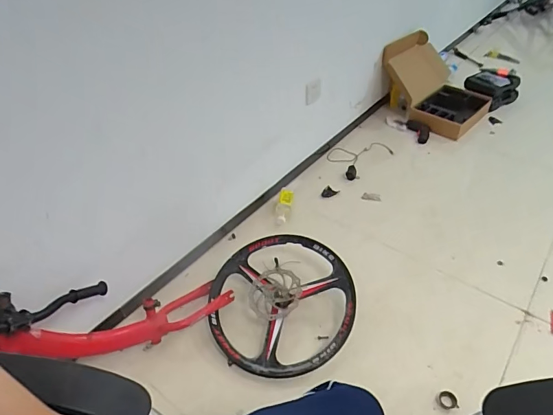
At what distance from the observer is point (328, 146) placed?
5.958ft

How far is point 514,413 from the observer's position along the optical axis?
362 mm

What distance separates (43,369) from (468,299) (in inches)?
45.41

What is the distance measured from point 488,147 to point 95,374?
187.9cm

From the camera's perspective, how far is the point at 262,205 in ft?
5.01

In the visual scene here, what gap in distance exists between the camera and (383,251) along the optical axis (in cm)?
139.4

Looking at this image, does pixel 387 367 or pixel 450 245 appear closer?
pixel 387 367

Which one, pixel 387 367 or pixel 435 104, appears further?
pixel 435 104

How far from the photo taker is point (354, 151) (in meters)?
1.84

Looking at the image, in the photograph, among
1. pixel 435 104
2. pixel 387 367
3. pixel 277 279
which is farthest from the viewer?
pixel 435 104

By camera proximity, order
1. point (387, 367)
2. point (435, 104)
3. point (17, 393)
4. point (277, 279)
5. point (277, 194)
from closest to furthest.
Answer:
point (17, 393) < point (387, 367) < point (277, 279) < point (277, 194) < point (435, 104)

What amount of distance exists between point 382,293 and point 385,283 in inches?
1.57

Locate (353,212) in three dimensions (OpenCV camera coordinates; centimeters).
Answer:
(29.6, 2.0, 155.0)

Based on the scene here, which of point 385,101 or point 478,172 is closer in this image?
point 478,172

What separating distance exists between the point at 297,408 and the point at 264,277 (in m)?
0.72

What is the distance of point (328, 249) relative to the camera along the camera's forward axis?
1220 millimetres

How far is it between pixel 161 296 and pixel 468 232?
1.04 metres

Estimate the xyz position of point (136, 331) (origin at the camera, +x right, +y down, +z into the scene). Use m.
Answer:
(-0.363, 0.322, 1.060)

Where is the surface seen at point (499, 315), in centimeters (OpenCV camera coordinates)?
(64.0, 31.0, 115.0)

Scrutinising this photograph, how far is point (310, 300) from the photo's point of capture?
46.24 inches

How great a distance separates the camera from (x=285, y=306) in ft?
3.66

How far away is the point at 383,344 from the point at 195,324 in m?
0.53

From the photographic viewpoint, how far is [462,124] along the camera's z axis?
1901 mm
